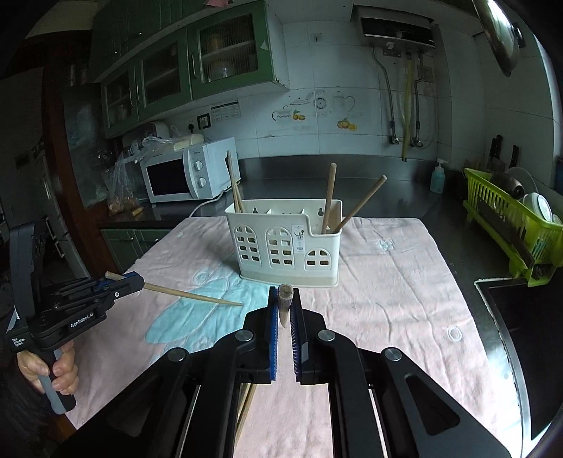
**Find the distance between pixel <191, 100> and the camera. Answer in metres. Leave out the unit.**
0.742

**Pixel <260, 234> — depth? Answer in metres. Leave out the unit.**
0.358

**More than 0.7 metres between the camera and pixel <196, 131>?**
Yes.

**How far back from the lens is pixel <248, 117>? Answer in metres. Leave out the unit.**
1.028

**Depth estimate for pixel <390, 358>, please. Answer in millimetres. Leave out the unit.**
61

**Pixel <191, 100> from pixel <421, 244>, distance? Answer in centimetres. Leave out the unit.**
99.7

